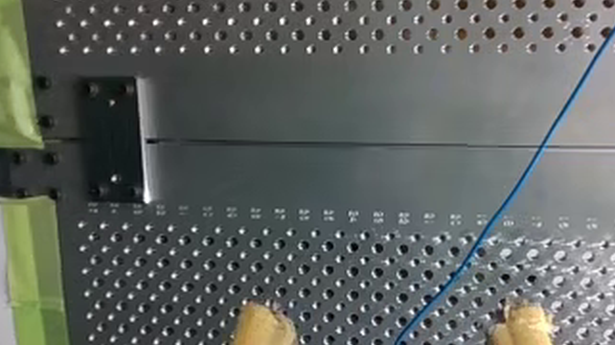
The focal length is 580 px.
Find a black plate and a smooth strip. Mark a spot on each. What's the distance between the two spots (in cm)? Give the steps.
Black plate: pixel (115, 140), depth: about 45.9 cm
Smooth strip: pixel (361, 121), depth: about 43.5 cm
Offset in the image plane: about 19.5 cm
Depth offset = 45.9 - 43.5 = 2.4 cm
Straight-line distance = sqrt(offset in the image plane^2 + depth offset^2) = sqrt(19.5^2 + 2.4^2) = 19.6 cm
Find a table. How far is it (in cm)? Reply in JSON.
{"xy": [217, 255], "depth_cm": 47.2}
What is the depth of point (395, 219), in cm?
44.7
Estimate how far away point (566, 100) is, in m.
0.41
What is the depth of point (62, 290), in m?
0.50
